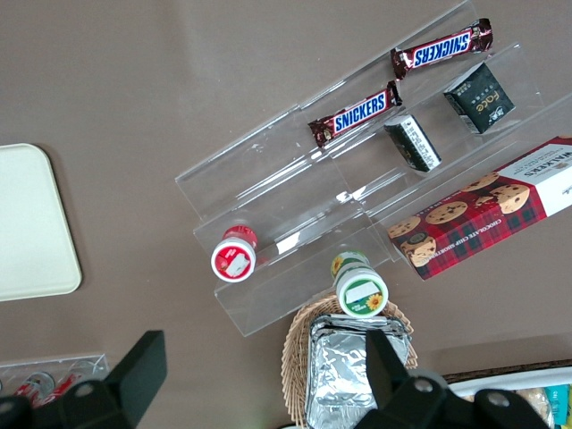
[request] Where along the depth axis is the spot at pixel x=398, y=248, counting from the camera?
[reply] 44.6 cm
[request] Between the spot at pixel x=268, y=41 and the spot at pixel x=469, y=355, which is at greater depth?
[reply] the spot at pixel x=469, y=355
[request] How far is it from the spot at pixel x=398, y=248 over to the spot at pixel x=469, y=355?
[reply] 34.9 cm
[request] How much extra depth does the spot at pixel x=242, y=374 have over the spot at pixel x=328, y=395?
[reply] 9.6 cm
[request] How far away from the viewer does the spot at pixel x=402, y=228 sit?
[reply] 48.4 cm
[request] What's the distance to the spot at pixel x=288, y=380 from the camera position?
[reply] 59.3 cm
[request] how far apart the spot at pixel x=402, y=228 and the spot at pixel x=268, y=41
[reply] 33.0 cm
